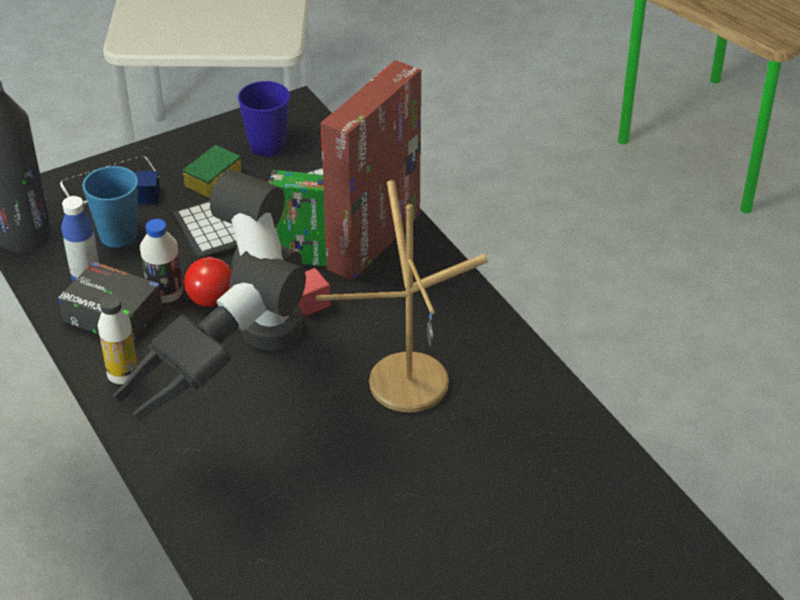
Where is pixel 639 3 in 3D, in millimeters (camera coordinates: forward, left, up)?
(3582, -560, 693)

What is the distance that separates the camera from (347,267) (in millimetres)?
2452

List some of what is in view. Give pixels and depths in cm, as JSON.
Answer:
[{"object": "bottle", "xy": [162, 260], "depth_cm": 236.9}]

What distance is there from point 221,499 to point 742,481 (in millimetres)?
1309

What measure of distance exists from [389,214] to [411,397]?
36.5 cm

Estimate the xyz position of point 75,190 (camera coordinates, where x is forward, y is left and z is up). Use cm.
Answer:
(262.3, 55.6, 18.8)

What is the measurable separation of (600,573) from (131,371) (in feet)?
2.489

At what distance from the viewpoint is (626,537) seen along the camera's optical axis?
208.5 centimetres

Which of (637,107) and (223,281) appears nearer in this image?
(223,281)

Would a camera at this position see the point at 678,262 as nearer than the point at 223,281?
No

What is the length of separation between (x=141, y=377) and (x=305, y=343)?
0.336 m

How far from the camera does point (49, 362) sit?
3.297 m

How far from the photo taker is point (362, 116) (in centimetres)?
229.6

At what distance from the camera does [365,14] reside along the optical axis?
430.4cm

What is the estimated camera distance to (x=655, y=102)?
399.3cm

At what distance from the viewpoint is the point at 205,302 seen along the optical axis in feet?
7.838

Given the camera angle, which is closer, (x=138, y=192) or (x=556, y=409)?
(x=556, y=409)

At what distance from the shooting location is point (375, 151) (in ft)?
7.745
